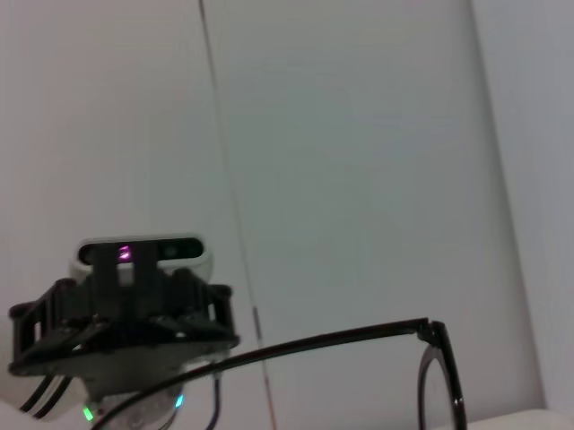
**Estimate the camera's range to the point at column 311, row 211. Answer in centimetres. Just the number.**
74.8

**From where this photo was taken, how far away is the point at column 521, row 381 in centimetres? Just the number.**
78.1

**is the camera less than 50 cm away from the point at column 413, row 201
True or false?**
False.

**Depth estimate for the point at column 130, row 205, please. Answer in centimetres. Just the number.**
71.5

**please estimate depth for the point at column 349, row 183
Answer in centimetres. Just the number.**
75.6

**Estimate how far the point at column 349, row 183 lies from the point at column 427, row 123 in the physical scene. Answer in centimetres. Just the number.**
14.2

